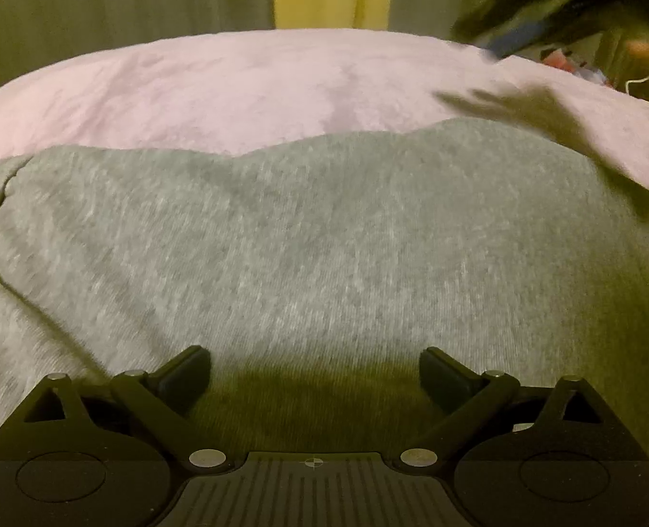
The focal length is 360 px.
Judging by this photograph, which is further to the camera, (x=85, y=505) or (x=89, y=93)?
(x=89, y=93)

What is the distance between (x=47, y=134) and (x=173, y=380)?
0.839 feet

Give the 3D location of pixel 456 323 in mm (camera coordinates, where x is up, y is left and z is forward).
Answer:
(-27, -60, 154)

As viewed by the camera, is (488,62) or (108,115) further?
(488,62)

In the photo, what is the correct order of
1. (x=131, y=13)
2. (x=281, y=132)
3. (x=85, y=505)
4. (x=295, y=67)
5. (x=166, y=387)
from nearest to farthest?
(x=85, y=505)
(x=166, y=387)
(x=281, y=132)
(x=295, y=67)
(x=131, y=13)

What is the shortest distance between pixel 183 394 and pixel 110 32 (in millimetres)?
1138

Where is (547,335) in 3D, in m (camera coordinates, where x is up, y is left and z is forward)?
(-0.035, -0.111, 0.151)

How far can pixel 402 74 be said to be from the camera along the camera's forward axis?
0.929 feet

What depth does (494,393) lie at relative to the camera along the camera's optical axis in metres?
0.083

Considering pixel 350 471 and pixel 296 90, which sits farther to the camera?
pixel 296 90

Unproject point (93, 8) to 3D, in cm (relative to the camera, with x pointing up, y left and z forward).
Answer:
(75.5, 66.4, 67.7)

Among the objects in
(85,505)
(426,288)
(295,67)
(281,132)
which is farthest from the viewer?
(295,67)

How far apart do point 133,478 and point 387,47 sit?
15.60 inches

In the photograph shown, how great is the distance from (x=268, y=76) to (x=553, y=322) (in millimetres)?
266

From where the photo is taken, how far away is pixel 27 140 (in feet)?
0.692

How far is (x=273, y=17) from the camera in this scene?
816 millimetres

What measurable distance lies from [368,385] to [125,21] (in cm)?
113.1

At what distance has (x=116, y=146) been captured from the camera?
0.209 m

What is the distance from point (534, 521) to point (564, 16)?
0.269m

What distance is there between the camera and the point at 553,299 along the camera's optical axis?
0.529ft

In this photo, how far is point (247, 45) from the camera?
0.303m

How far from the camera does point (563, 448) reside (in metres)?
0.055

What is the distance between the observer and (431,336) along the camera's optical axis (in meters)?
0.151
